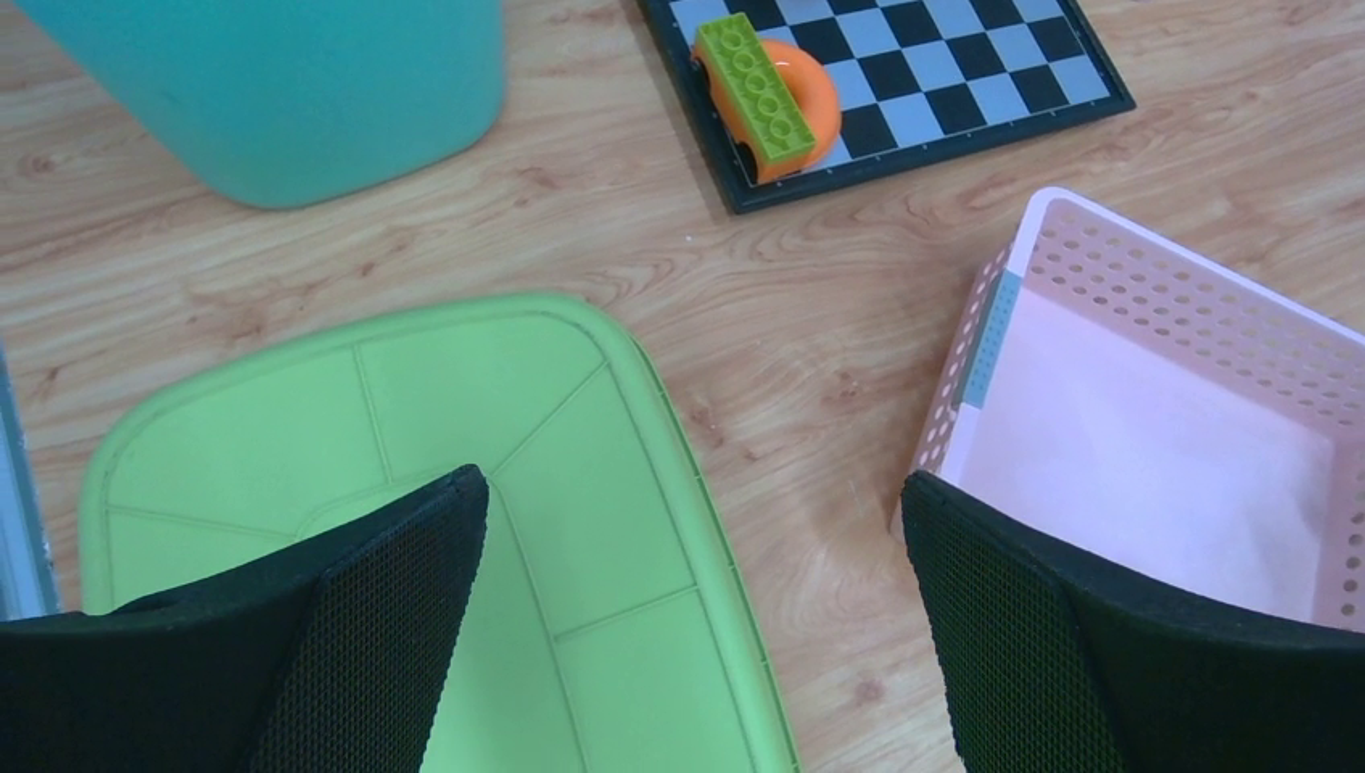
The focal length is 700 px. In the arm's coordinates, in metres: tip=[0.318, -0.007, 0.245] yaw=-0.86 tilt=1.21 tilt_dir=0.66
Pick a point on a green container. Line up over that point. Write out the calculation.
Green container: at (609, 680)
Where the gripper would land: (645, 553)
Gap right in the image ≈ -0.013 m
Gap up in the image ≈ -0.051 m
Image right, in the arm's axes = (cos(yaw), sin(yaw)) = (cos(-0.86), sin(-0.86)) = (0.652, -0.758)
Image up, in the arm's axes = (-sin(yaw), cos(yaw)) = (0.758, 0.652)
Move = gap right × image right + gap up × image up = -0.013 × (0.652, -0.758) + (-0.051) × (0.758, 0.652) = (-0.047, -0.023) m
New position = tip + move = (0.318, -0.007) + (-0.047, -0.023) = (0.271, -0.030) m
Distance to move = √((-0.047)² + (-0.023)²) = 0.052 m
Lined up already (within 0.02 m)? 0.052 ≥ 0.02, so no
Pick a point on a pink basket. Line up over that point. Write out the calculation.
Pink basket: at (1150, 417)
Where the gripper would land: (645, 553)
Gap right in the image ≈ 0.325 m
Gap up in the image ≈ 0.105 m
Image right, in the arm's axes = (cos(yaw), sin(yaw)) = (cos(-0.86), sin(-0.86)) = (0.652, -0.758)
Image up, in the arm's axes = (-sin(yaw), cos(yaw)) = (0.758, 0.652)
Move = gap right × image right + gap up × image up = 0.325 × (0.652, -0.758) + 0.105 × (0.758, 0.652) = (0.291, -0.178) m
New position = tip + move = (0.318, -0.007) + (0.291, -0.178) = (0.609, -0.185) m
Distance to move = √(0.291² + (-0.178)²) = 0.341 m
Lined up already (within 0.02 m)? 0.341 ≥ 0.02, so no
